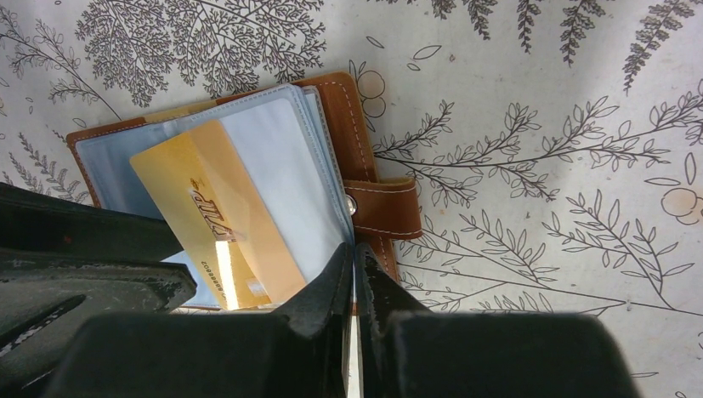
Does point (308, 14) sit beyond the 250 millimetres mark from the camera? Return a boolean.
Answer: false
depth check: point (306, 288) vs point (470, 128), which is farther
Answer: point (470, 128)
How much distance separates the camera from point (620, 44)? Roughly is fine. Spell it out.
Answer: one hundred three millimetres
Check if point (228, 155) is closer to camera than point (450, 88). Return a boolean.
Answer: false
So how far away from us is point (582, 116) in this picture? Roughly is fine. Spell it out.
Answer: one hundred twelve millimetres
